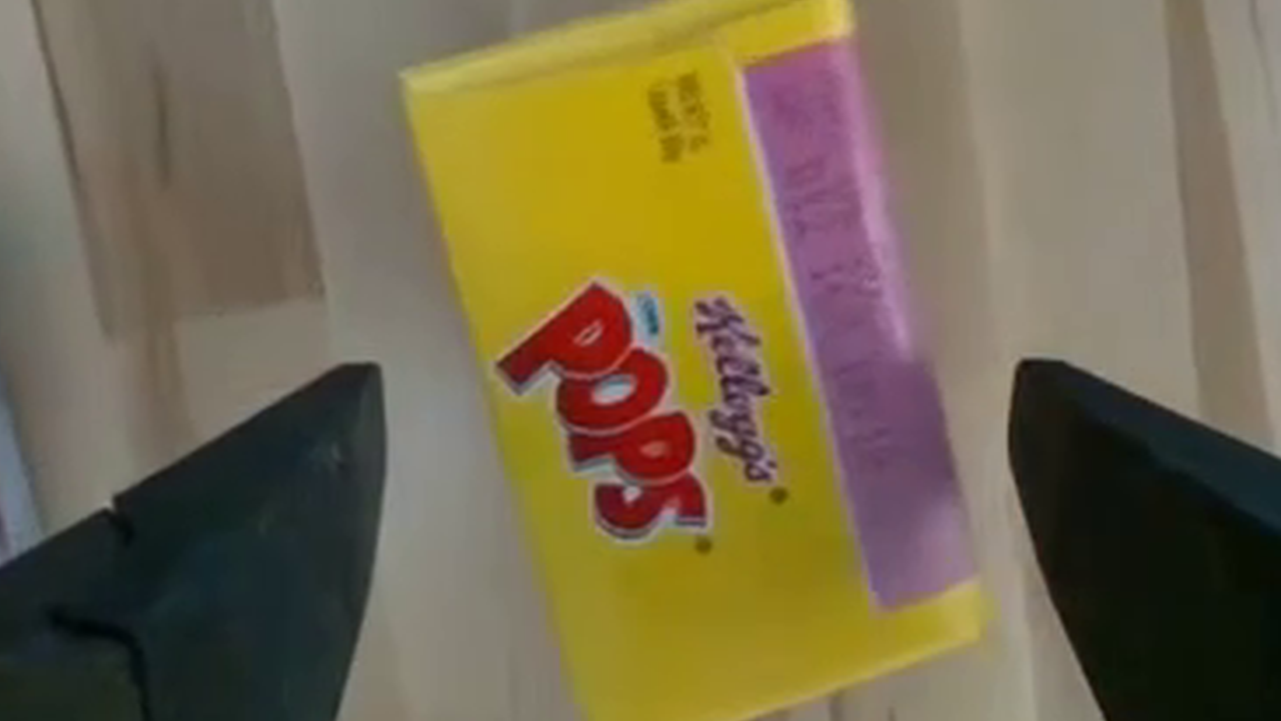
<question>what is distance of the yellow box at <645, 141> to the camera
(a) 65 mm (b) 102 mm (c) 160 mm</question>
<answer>(b) 102 mm</answer>
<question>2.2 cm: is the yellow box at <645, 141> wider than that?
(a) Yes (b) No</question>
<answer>(a) Yes</answer>
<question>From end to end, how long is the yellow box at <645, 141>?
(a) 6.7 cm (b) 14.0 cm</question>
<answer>(a) 6.7 cm</answer>
